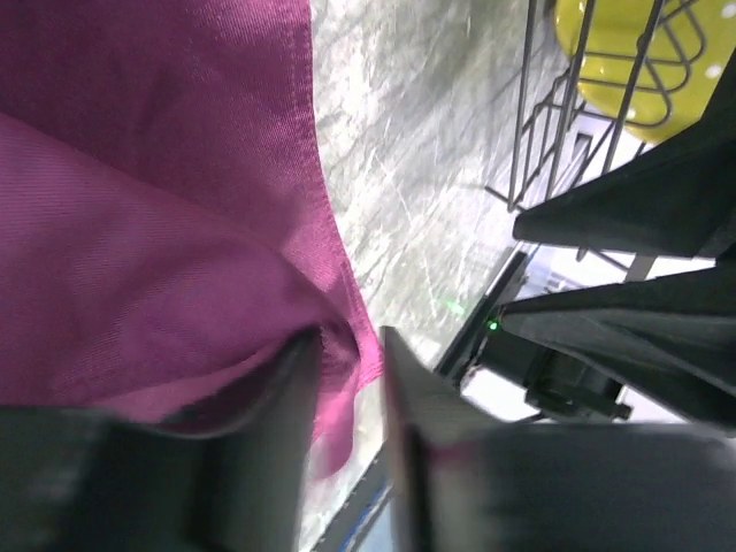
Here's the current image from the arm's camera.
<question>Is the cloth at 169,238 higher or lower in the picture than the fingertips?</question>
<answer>Higher.</answer>
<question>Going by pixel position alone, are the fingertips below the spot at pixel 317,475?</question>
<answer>No.</answer>
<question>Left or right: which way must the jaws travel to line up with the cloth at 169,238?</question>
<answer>Left.</answer>
